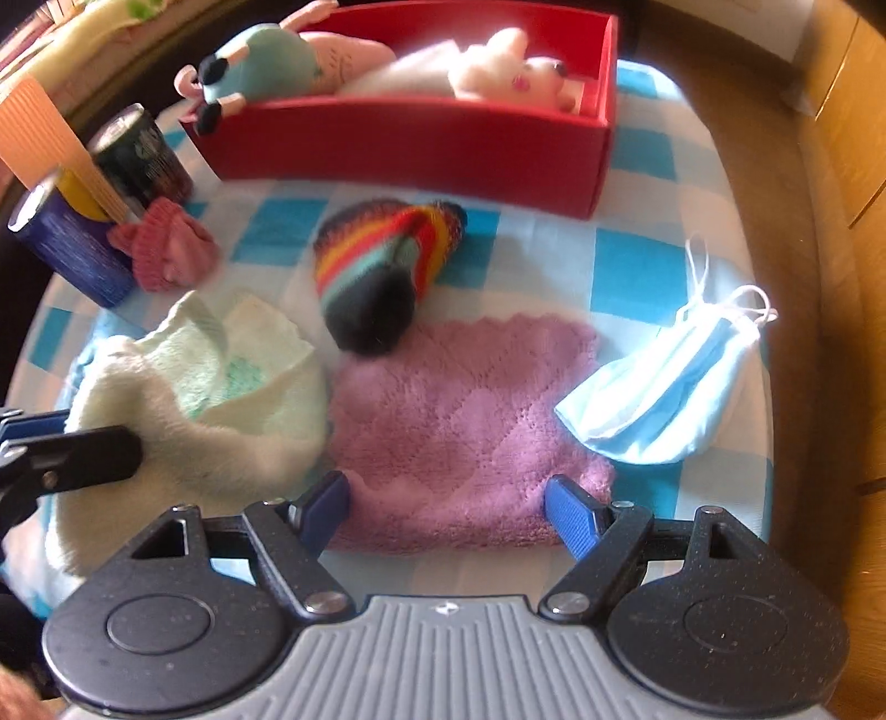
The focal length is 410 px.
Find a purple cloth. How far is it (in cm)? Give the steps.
Pixel: (447, 443)
Edges: (330, 441), (564, 428)
Size in the image = sqrt((564 - 330)^2 + (441 - 428)^2) = 234 px
Real size: about 9.9 cm
Distance from the camera = focal length * real size / size in the image = 410 * 9.9 / 234 = 17.3 cm
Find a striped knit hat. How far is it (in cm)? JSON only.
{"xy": [380, 253], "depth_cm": 16.3}
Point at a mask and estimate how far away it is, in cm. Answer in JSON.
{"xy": [653, 406], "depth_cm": 14.9}
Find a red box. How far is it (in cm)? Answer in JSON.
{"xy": [518, 156], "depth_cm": 18.2}
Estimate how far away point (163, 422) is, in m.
0.115
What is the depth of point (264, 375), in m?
0.175
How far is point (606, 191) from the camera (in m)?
0.215
